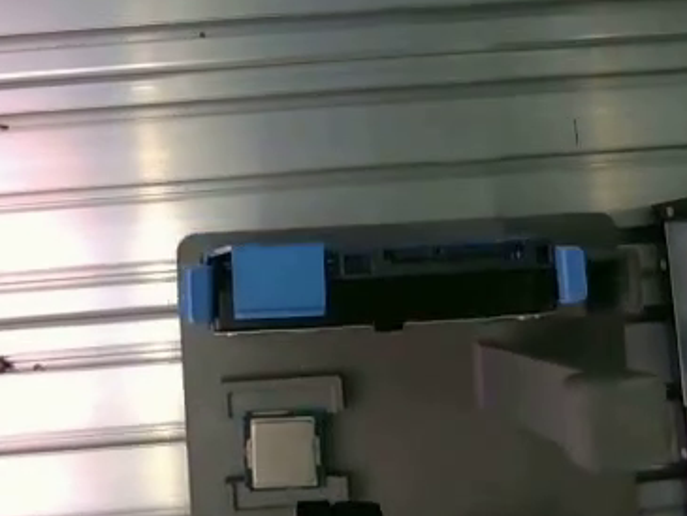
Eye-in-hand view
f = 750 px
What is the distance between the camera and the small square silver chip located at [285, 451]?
It's 0.347 m away.
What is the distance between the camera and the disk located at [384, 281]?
It's 0.219 m away.
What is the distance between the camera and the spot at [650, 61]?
It's 0.394 m away.
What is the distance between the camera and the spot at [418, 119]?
It's 0.381 m away.
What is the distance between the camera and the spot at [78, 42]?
It's 0.367 m away.
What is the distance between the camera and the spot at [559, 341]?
It's 0.377 m away.
